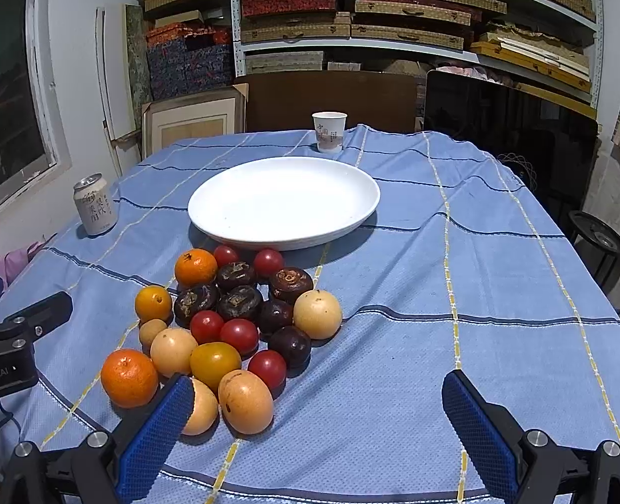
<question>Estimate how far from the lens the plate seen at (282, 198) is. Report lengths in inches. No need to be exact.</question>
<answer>I'd say 18in.</answer>
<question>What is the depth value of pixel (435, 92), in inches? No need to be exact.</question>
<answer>It's about 46in away.</answer>
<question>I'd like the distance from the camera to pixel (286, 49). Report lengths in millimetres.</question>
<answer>About 1309mm from the camera.</answer>
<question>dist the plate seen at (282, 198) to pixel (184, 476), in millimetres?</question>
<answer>377mm</answer>
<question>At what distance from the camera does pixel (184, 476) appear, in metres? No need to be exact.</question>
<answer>I'd say 0.15m.</answer>
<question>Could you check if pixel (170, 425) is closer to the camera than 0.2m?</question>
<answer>Yep</answer>
